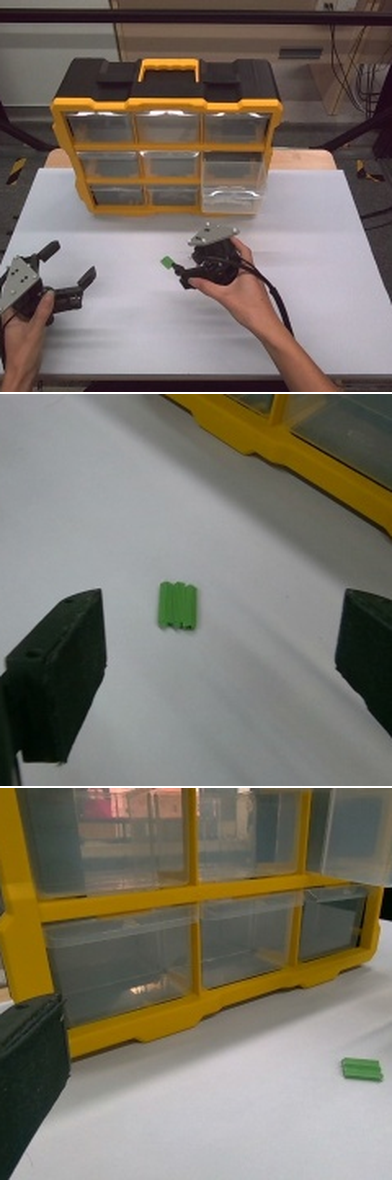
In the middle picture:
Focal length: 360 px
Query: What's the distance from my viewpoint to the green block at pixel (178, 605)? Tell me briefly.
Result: Approximately 18.5 cm.
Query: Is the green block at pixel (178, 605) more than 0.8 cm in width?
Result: Yes.
